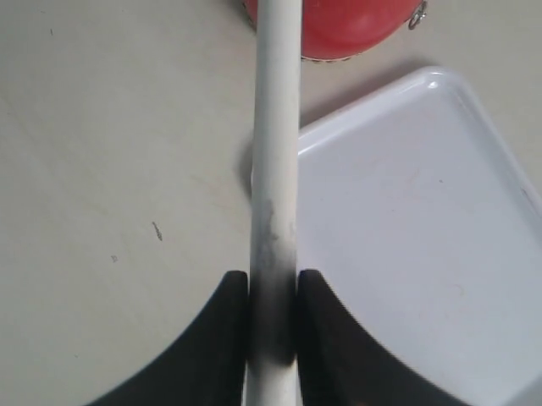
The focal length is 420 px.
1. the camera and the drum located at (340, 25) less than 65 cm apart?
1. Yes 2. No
1. Yes
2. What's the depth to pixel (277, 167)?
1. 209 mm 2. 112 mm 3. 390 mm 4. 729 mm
2. 112 mm
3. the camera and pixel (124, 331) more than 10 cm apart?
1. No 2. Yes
2. Yes
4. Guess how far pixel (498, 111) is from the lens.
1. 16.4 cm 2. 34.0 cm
2. 34.0 cm
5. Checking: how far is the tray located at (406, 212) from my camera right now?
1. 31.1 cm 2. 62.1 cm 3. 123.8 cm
1. 31.1 cm
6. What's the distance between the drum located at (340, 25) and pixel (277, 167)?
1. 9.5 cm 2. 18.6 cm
2. 18.6 cm
